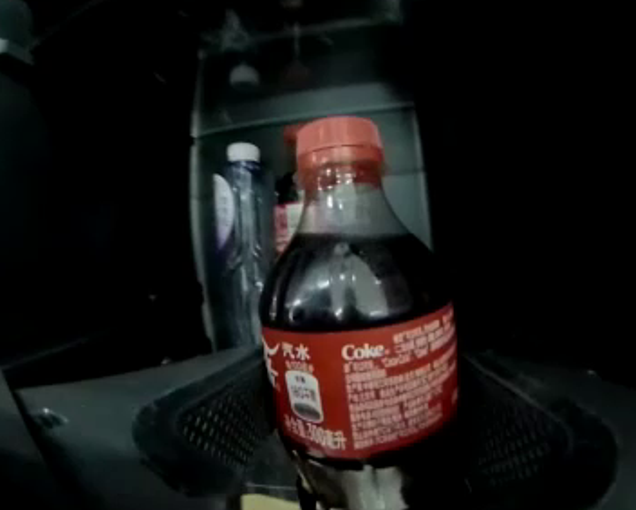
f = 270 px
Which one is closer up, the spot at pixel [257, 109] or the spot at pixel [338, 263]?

The spot at pixel [338, 263]

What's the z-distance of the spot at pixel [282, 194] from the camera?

10.6 inches

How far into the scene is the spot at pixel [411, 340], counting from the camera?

2.6 inches

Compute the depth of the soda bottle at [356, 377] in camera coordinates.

2.6 inches

